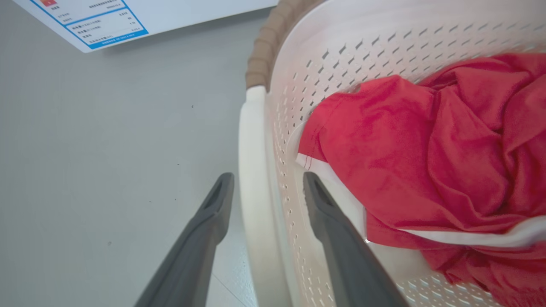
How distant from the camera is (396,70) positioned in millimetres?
178

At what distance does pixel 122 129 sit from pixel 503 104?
39.7cm

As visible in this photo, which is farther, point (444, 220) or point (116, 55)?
point (116, 55)

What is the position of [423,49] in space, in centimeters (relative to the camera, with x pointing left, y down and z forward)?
(-12.1, -7.8, 16.1)

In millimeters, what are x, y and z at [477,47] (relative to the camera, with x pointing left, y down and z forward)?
(-171, -82, 162)

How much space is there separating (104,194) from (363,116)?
30.6 centimetres

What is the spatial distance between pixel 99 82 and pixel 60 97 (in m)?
0.059

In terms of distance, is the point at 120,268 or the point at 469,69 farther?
the point at 120,268

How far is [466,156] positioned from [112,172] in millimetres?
367

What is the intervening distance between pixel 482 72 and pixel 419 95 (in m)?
0.053

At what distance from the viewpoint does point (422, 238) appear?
18.5 centimetres

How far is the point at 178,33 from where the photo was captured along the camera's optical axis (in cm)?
26.9

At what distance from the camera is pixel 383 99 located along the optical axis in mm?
189

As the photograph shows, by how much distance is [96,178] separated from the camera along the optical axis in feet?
0.822

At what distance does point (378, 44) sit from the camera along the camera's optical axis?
15.1cm

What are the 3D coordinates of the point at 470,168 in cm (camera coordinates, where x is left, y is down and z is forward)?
(-16.3, 1.8, 16.4)

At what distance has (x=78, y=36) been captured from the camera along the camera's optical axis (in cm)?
19.4

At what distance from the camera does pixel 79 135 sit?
259 millimetres

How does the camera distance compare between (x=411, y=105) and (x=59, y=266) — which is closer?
(x=411, y=105)

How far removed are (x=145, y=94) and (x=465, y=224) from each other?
14.33 inches

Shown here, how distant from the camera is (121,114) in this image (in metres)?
0.261
